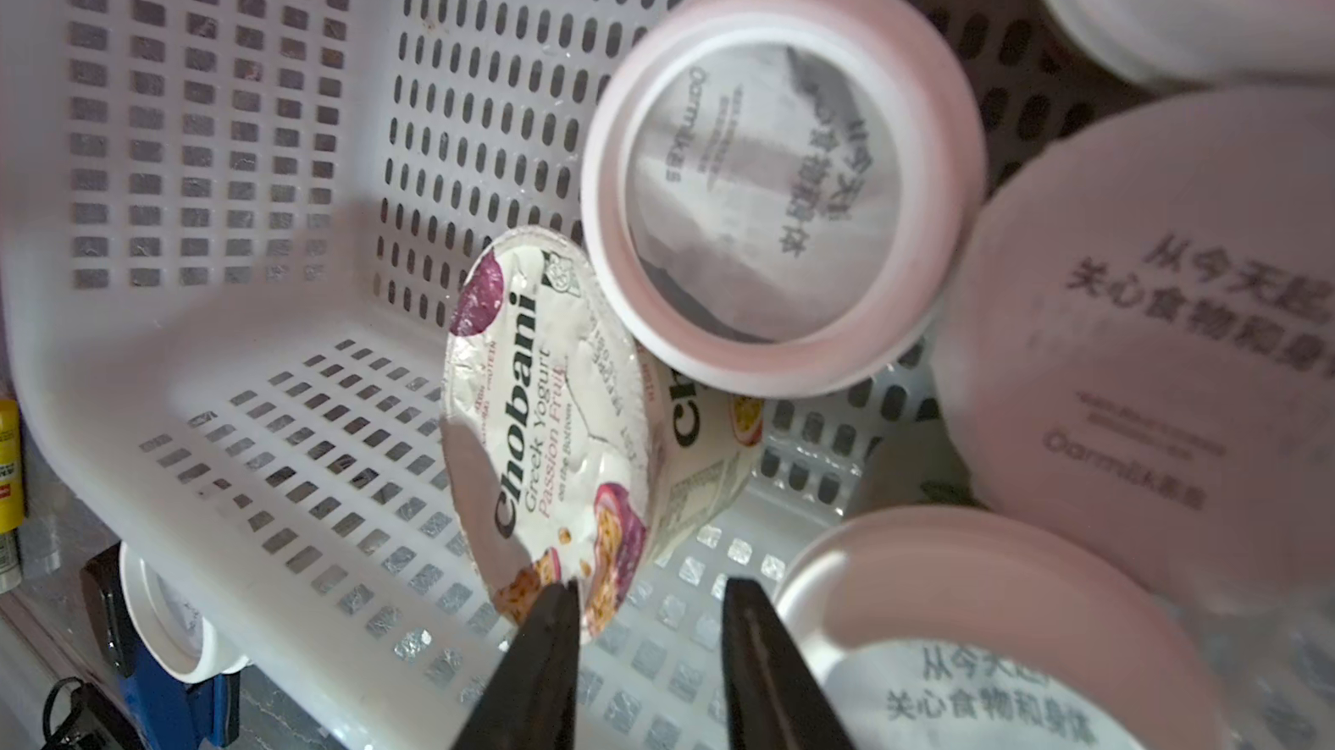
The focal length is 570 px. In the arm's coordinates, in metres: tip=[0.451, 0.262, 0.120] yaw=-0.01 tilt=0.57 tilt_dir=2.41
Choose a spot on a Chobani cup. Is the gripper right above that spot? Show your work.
Chobani cup: at (598, 455)
Going straight down, the gripper lands at: (743, 481)
Offset right in the picture ≈ -0.023 m
Offset up in the picture ≈ 0.014 m
Picture right, in the arm's axes = (cos(yaw), sin(yaw)) = (cos(-0.01), sin(-0.01)) = (1.000, -0.010)
Picture up, in the arm's axes = (-sin(yaw), cos(yaw)) = (0.010, 1.000)
Move = offset right * picture right + offset up * picture up = -0.023 * (1.000, -0.010) + 0.014 * (0.010, 1.000) = (-0.023, 0.014) m
Target = tip + move = (0.451, 0.262) + (-0.023, 0.014) = (0.428, 0.276) m
Length of the move = sqrt((-0.023)^2 + 0.014^2) = 0.027 m
Lined up (within 0.02 m)? 0.027 >= 0.02, so no
